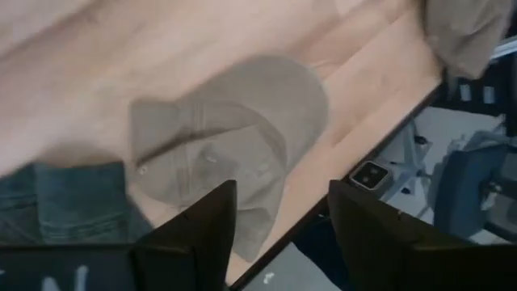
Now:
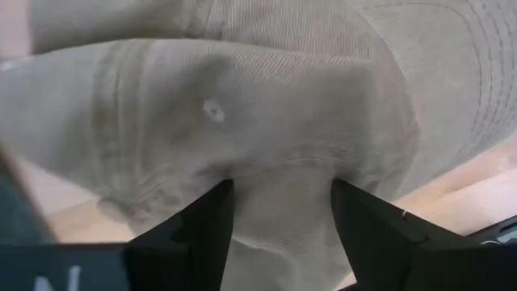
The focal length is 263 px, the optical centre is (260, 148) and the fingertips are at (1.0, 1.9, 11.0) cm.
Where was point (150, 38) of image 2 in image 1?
[183, 143]
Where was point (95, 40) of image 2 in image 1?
[165, 148]
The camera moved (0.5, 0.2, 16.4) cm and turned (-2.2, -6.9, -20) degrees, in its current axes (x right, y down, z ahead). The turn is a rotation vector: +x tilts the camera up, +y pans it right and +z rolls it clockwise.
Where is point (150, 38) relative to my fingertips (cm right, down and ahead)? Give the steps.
Same point in image 1: (183, 143)
Lens distortion: small
Corrected for the turn = (183, 143) rotated by (2.2, 6.9, 20) degrees = (223, 113)
Disparity in y = 113 − 38 = 75 px
Pixels from centre = 113 − 148 = -35 px
Depth = (focal length × move down − pixels from centre × move ahead) / disparity = (263 × 0.2 − (-35) × 16.4) / 75 = (52.6 − (-574)) / 75 = 626.6 / 75 = 8.4 cm
Right of the camera = (x − centre x) × depth / focal length = (150 − 260) × 8.4 / 263 = -3.5 cm
Down from the camera = (y − centre y) × depth / focal length = (38 − 148) × 8.4 / 263 = -3.5 cm
Offset = (right, down, depth) − fingertips = (-3.5, -3.5, 8.4) − (1.0, 1.9, 11.0) = (-4.5, -5.4, -2.6) cm
Between the fingers? no
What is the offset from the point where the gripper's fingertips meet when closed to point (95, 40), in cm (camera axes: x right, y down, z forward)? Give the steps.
Same point in image 1: (165, 148)
Lens distortion: small
Corrected for the turn = (165, 148) rotated by (2.2, 6.9, 20) degrees = (206, 112)
Disparity in x = 206 − 95 = 111 px
Pixels from centre = 206 − 260 = -54 px
Depth = (focal length × move right − pixels from centre × move ahead) / disparity = (263 × 0.5 − (-54) × 16.4) / 111 = (131.5 − (-885.6)) / 111 = 1017.1 / 111 = 9.2 cm
Right of the camera ≈ -5.9 cm
Down from the camera ≈ -3.9 cm
Offset = (right, down, depth) − fingertips = (-5.9, -3.9, 9.2) − (1.0, 1.9, 11.0) = (-6.9, -5.8, -1.8) cm
Between the fingers? no
